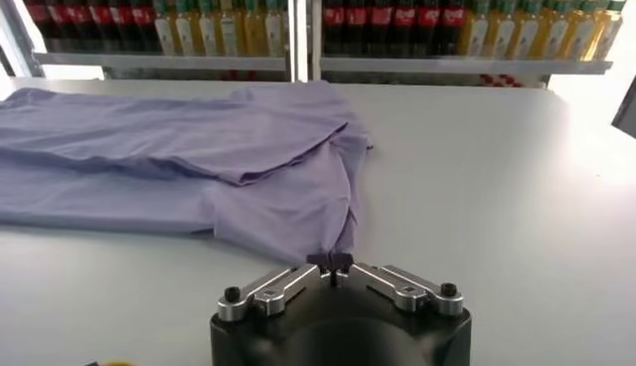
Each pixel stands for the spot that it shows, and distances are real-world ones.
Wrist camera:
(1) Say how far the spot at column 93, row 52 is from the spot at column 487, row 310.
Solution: Approx. 136.7 cm
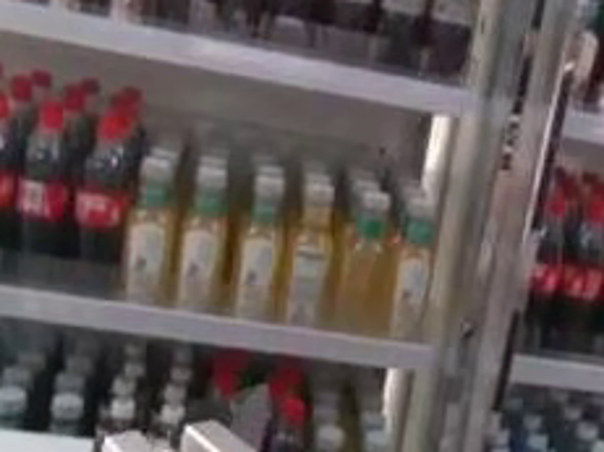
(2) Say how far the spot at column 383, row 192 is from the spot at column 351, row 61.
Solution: Approx. 23.2 cm
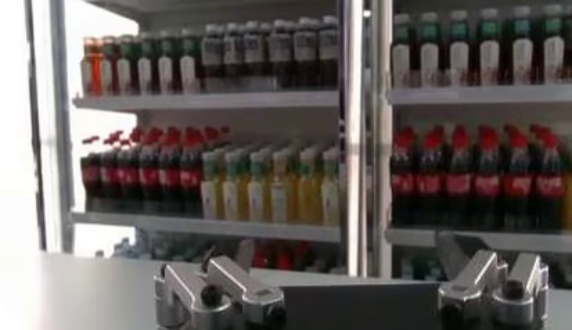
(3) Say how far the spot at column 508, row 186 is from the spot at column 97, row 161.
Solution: Approx. 119.7 cm
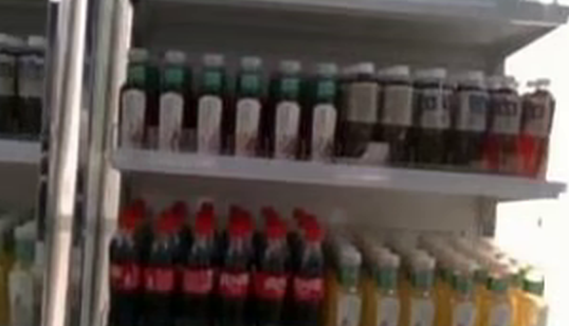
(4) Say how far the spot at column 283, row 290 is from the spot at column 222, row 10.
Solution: Approx. 60.1 cm
